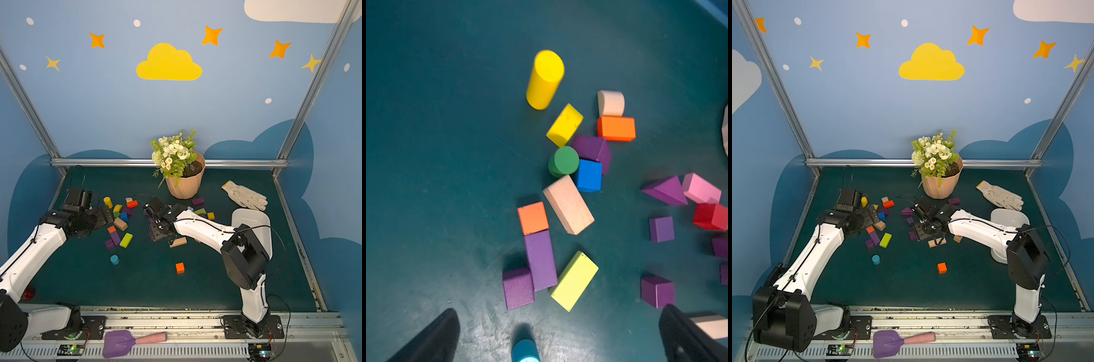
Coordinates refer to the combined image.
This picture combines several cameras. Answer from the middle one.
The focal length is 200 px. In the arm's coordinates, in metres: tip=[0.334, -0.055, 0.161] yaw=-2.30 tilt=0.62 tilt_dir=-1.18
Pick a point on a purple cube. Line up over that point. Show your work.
Purple cube: pixel (518, 288)
Where the gripper would land: (519, 253)
Offset right in the image: about -0.004 m
Offset up in the image: about -0.028 m
Image right, in the arm's axes = (cos(yaw), sin(yaw)) = (cos(-2.30), sin(-2.30)) = (-0.666, -0.746)
Image up, in the arm's axes = (-sin(yaw), cos(yaw)) = (0.746, -0.666)
Move = offset right * image right + offset up * image up = -0.004 * (-0.666, -0.746) + (-0.028) * (0.746, -0.666) = (-0.018, 0.022) m
New position = tip + move = (0.334, -0.055) + (-0.018, 0.022) = (0.316, -0.033) m
Length of the move = sqrt((-0.018)^2 + 0.022^2) = 0.028 m
Lined up before the move (within 0.02 m)? 0.028 >= 0.02, so no
